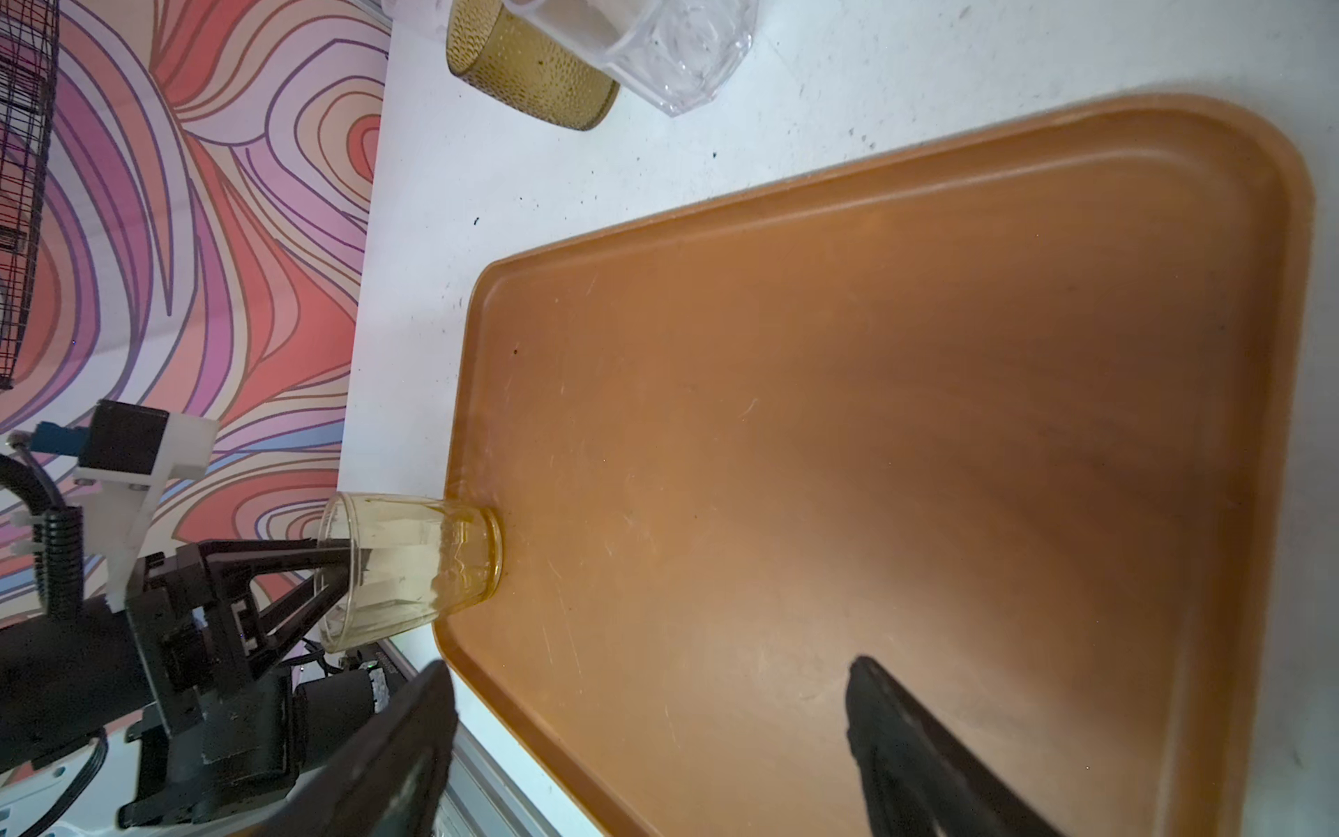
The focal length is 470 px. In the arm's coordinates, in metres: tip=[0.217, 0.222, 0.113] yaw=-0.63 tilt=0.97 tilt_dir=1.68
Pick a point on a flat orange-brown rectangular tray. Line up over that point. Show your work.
Flat orange-brown rectangular tray: at (942, 434)
Going straight down, the gripper lands at: (832, 609)
Offset right in the image ≈ 0.039 m
Offset up in the image ≈ 0.053 m
Image right, in the arm's axes = (cos(yaw), sin(yaw)) = (cos(-0.63), sin(-0.63)) = (0.808, -0.589)
Image up, in the arm's axes = (-sin(yaw), cos(yaw)) = (0.589, 0.808)
Move = offset right * image right + offset up * image up = 0.039 * (0.808, -0.589) + 0.053 * (0.589, 0.808) = (0.063, 0.020) m
Target = tip + move = (0.217, 0.222) + (0.063, 0.020) = (0.280, 0.242) m
Distance to move = sqrt(0.063^2 + 0.020^2) = 0.066 m
Already lined up (within 0.02 m)? 0.066 >= 0.02, so no
